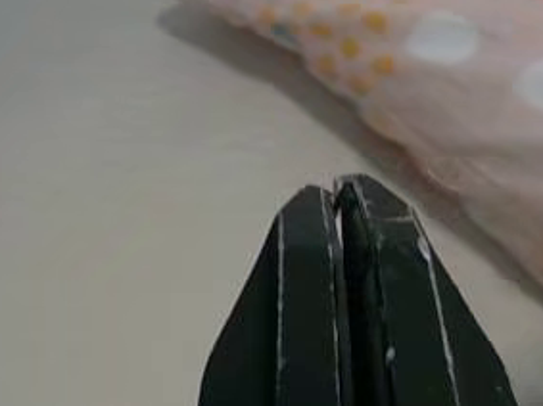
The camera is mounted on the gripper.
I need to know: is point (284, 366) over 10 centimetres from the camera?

No.

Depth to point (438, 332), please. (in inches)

3.0 inches.

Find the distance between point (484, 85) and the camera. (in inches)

16.4 inches.

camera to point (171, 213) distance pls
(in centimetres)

50.4 centimetres.

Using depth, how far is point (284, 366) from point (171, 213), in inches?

17.2 inches.

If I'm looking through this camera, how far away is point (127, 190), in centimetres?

51.8 centimetres.

